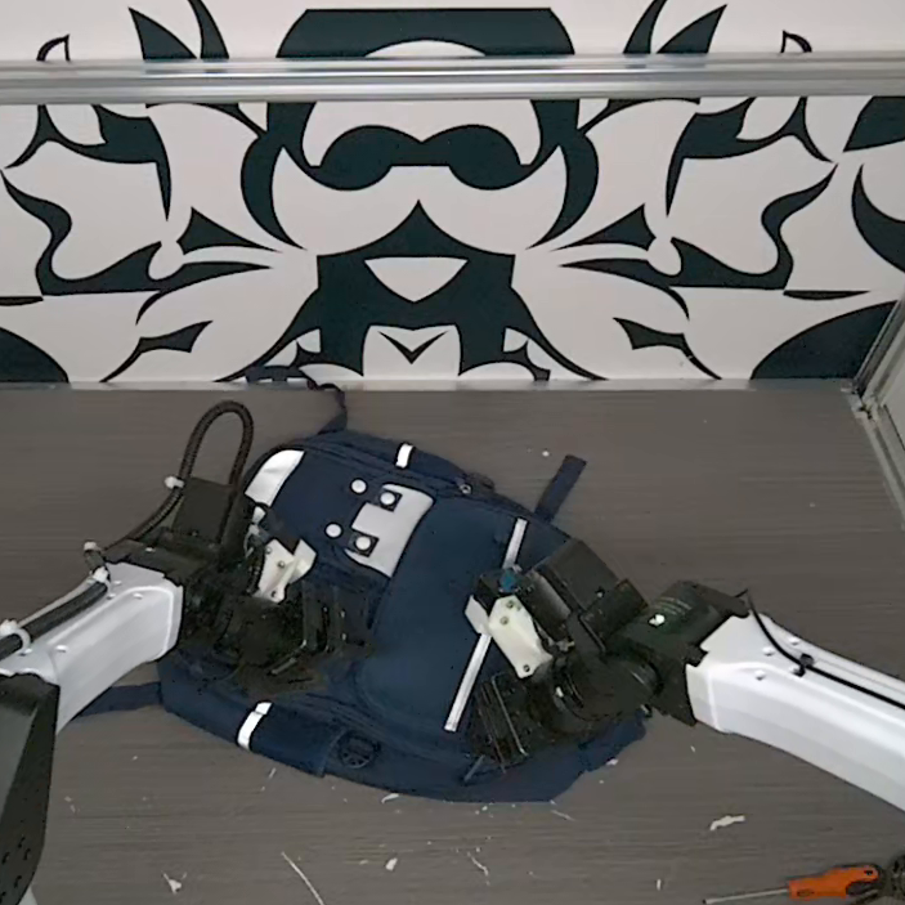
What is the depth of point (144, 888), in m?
0.863
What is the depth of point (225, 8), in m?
0.926
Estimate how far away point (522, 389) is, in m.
1.290
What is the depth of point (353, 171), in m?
1.066
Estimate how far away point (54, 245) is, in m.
1.133
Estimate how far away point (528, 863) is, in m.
0.868
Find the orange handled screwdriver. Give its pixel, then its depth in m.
(810, 887), 0.835 m
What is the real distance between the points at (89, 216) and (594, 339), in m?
0.630
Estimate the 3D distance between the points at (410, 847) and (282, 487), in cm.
38.1
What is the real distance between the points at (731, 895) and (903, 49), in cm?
82.0
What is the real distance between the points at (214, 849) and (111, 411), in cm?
60.0
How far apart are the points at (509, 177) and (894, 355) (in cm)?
55.4
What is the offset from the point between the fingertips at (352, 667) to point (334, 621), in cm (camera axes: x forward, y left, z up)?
-7.4, 1.4, 5.3
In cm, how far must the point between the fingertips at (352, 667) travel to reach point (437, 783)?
12.7
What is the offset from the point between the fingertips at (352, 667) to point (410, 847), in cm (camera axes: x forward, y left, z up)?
-1.9, -5.2, -15.8
